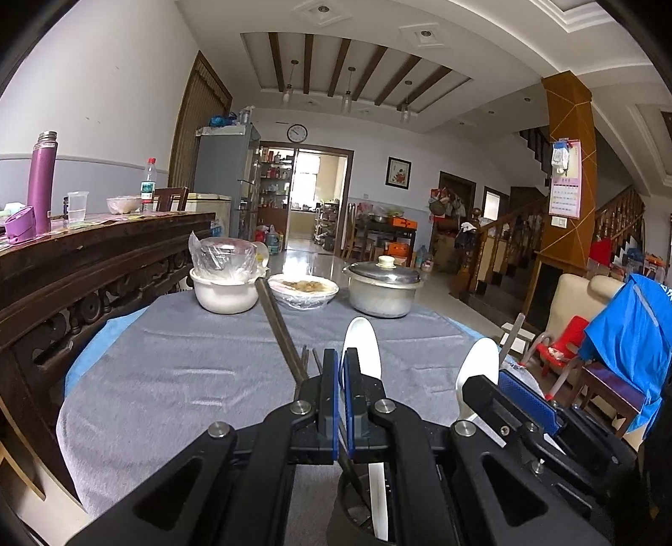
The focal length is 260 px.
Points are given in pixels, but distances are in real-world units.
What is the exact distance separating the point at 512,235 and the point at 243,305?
3.677 meters

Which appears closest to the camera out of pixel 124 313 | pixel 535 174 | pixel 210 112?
pixel 124 313

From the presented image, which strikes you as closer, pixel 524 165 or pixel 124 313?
pixel 124 313

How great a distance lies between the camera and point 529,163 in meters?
4.058

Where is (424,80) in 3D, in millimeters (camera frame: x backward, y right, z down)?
(-2608, 1155, -2578)

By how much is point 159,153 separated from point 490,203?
6.159 meters

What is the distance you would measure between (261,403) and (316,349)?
0.558 ft

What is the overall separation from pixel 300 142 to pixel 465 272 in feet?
11.880

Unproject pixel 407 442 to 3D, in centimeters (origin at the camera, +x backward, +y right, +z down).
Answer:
(-6.0, 2.0, 4.7)

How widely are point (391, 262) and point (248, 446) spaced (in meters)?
0.641

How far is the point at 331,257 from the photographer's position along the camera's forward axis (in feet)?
15.230

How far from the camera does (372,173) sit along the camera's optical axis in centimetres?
469.5

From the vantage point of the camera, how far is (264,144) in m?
4.316

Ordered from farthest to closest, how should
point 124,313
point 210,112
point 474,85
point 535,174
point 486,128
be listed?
1. point 535,174
2. point 486,128
3. point 210,112
4. point 474,85
5. point 124,313

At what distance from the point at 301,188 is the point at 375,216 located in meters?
1.639

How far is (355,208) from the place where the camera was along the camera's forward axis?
15.409 ft

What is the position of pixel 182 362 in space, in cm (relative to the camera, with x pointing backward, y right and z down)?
(-34.1, -24.3, 13.8)

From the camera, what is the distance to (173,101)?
5.690 ft

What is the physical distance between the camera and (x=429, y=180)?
189.84 inches

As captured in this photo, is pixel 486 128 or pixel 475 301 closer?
pixel 475 301

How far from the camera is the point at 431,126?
13.263ft

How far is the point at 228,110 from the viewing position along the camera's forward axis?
10.747 feet

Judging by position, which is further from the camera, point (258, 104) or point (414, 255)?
point (414, 255)
